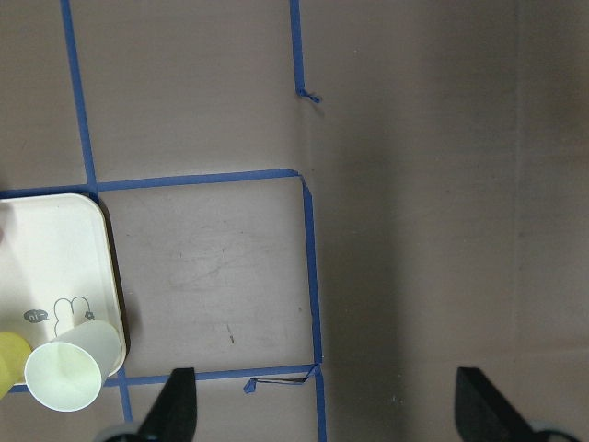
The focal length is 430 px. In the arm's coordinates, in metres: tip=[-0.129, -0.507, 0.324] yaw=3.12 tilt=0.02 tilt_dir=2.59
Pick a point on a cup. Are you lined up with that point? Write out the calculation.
Cup: pixel (68, 368)
Going straight down, the gripper lands at: (304, 236)
Offset right in the picture ≈ -0.271 m
Offset up in the picture ≈ -0.142 m
Picture right, in the arm's axes = (cos(yaw), sin(yaw)) = (cos(3.12), sin(3.12)) = (-1.000, 0.022)
Picture up, in the arm's axes = (-sin(yaw), cos(yaw)) = (-0.022, -1.000)
Move = offset right × picture right + offset up × picture up = -0.271 × (-1.000, 0.022) + (-0.142) × (-0.022, -1.000) = (0.274, 0.136) m
Target = tip + move = (-0.129, -0.507) + (0.274, 0.136) = (0.145, -0.371) m
Length of the move = √(0.274² + 0.136²) = 0.306 m
Lined up (within 0.02 m)? 0.306 ≥ 0.02, so no
